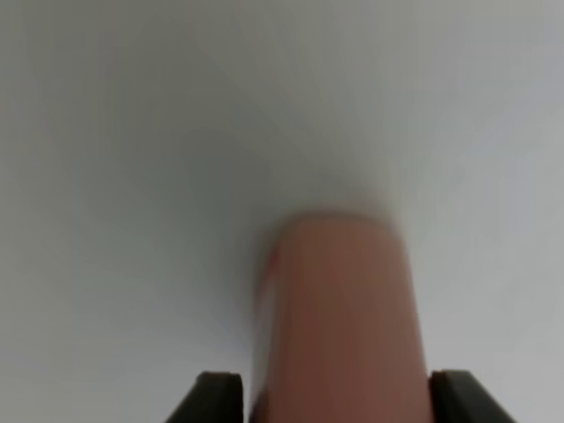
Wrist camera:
For the spot at pixel (x=5, y=93) versus the spot at pixel (x=47, y=362), closer to the camera is the spot at pixel (x=5, y=93).
For the spot at pixel (x=63, y=364) versus the spot at pixel (x=122, y=83), closer to the camera is the spot at pixel (x=122, y=83).
For the spot at pixel (x=278, y=236) versus the spot at pixel (x=534, y=5), closer to the camera is the spot at pixel (x=534, y=5).
The camera sees the spot at pixel (x=500, y=240) at a depth of 142 mm.
The estimated distance from the spot at pixel (x=278, y=236) to the spot at pixel (x=47, y=362) is 60 mm.
